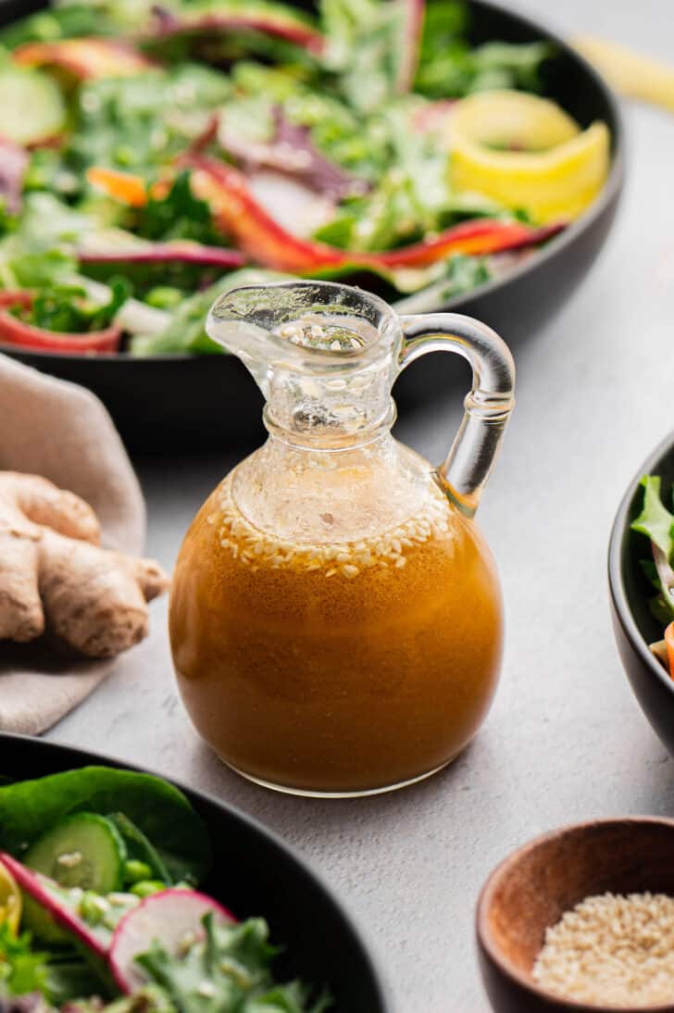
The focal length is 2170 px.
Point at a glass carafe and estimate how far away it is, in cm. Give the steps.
Pixel: (341, 553)
Edges: (329, 793), (356, 290)
Size in pixels = √((356 − 329)² + (793 − 290)²) = 504 px
Actual size ≈ 12.8 cm
Depth = focal length × actual size / size in pixels = 2170 × 12.8 / 504 = 55.1 cm
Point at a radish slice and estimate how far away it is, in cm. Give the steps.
Pixel: (159, 927)
Edges: (110, 965), (209, 896)
Size in pixels = √((209 − 110)² + (965 − 896)²) = 121 px
Actual size ≈ 2.7 cm
Depth = focal length × actual size / size in pixels = 2170 × 2.7 / 121 = 48.4 cm
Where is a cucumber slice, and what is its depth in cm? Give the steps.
Pixel: (81, 853)
Edges: (29, 849), (126, 857)
Size in pixels = √((126 − 29)² + (857 − 849)²) = 97 px
Actual size ≈ 2.3 cm
Depth = focal length × actual size / size in pixels = 2170 × 2.3 / 97 = 51.5 cm
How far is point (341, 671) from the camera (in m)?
0.55
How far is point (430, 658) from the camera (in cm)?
55.3
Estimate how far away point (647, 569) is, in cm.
60.0
